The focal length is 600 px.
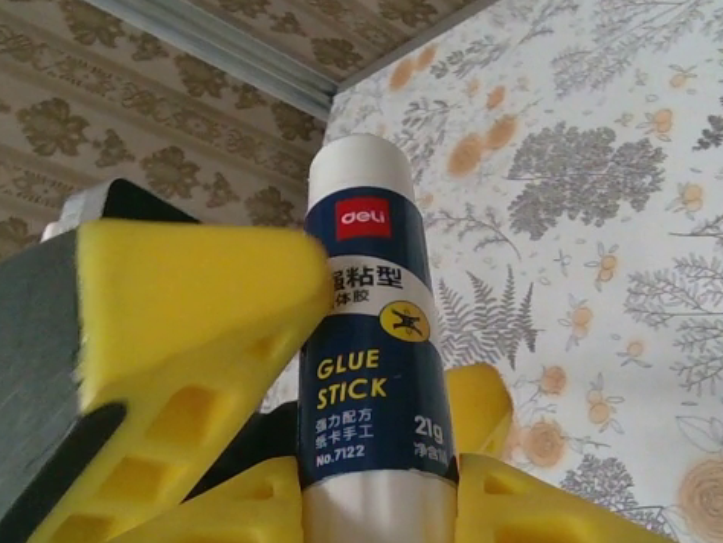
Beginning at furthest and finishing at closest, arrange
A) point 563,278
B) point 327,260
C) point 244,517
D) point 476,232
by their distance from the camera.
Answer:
point 476,232 → point 563,278 → point 327,260 → point 244,517

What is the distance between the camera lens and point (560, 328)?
0.38 m

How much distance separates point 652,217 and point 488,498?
0.32m

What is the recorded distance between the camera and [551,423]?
14.46 inches

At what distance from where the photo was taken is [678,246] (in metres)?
0.33

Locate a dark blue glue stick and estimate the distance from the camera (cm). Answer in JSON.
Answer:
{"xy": [372, 362], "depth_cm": 9.1}

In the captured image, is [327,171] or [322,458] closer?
[322,458]

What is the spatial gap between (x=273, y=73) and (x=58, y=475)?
77.6cm

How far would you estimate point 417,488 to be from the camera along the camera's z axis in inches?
3.11

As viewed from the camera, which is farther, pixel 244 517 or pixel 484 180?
pixel 484 180

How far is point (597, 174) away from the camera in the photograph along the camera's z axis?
0.39 m

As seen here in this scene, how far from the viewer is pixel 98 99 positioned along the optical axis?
2.247ft

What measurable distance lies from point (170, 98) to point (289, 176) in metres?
0.18

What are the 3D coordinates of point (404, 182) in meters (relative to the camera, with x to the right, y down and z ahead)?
(0.009, -0.018, 0.123)

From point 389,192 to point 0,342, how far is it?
7.1cm

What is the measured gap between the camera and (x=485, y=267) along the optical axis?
455 mm

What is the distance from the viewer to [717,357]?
298 millimetres

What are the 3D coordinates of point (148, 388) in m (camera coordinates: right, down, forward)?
(-0.028, 0.015, 0.078)
